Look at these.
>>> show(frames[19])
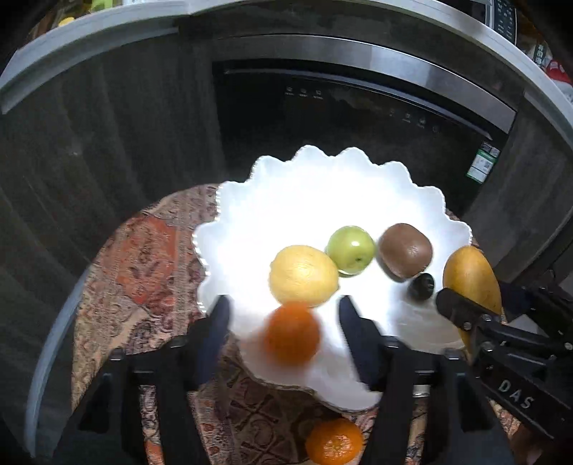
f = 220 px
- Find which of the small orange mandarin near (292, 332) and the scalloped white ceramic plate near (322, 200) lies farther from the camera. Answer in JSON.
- {"answer": "scalloped white ceramic plate"}
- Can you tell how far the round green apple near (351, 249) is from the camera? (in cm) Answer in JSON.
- {"answer_cm": 20}
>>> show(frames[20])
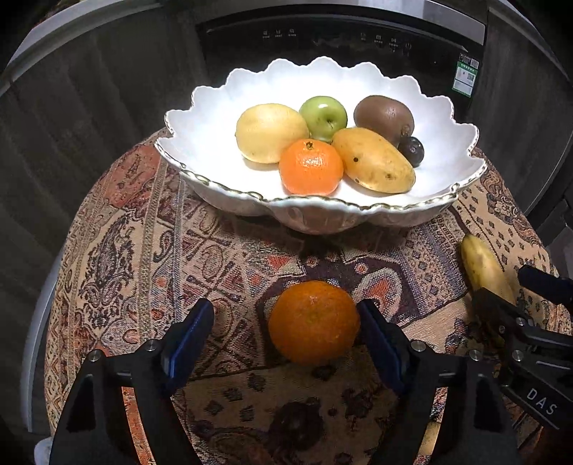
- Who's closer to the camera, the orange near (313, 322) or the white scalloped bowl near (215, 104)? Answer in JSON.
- {"answer": "orange"}
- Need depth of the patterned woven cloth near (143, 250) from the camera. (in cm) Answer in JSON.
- {"answer_cm": 16}
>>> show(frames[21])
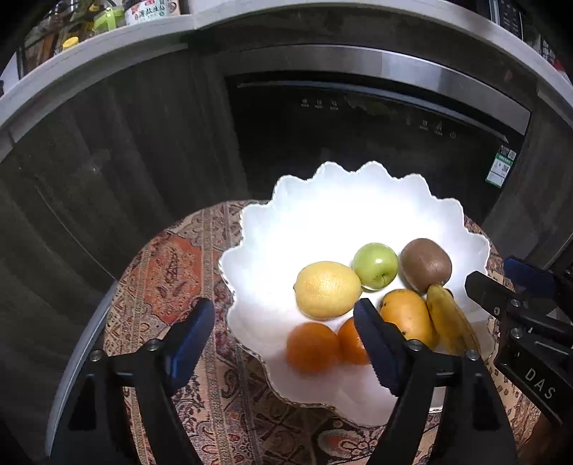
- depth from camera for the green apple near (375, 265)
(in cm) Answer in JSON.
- {"answer_cm": 20}
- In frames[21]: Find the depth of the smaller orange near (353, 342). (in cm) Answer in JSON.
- {"answer_cm": 16}
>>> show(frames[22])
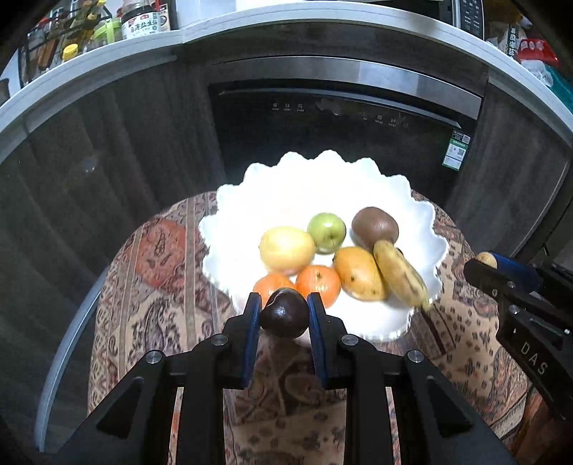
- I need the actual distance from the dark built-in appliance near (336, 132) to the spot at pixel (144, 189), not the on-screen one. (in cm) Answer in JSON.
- {"answer_cm": 43}
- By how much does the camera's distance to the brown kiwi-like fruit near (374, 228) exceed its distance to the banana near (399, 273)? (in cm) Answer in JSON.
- {"answer_cm": 6}
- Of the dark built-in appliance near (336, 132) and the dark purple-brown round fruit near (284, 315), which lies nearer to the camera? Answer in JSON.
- {"answer": "dark purple-brown round fruit"}
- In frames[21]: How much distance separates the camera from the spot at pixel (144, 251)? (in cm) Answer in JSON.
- {"answer_cm": 30}
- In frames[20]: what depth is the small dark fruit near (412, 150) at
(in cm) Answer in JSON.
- {"answer_cm": 16}
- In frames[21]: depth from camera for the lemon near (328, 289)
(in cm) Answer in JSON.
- {"answer_cm": 18}
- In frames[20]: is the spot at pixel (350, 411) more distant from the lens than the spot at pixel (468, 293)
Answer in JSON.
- {"answer": false}
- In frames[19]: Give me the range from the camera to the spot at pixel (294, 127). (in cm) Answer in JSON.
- {"answer_cm": 40}
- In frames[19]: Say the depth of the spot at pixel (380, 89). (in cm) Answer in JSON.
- {"answer_cm": 27}
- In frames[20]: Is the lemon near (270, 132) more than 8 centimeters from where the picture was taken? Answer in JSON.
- {"answer": true}
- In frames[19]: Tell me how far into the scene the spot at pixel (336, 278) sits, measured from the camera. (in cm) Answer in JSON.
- {"answer_cm": 19}
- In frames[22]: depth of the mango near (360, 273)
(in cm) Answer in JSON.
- {"answer_cm": 22}
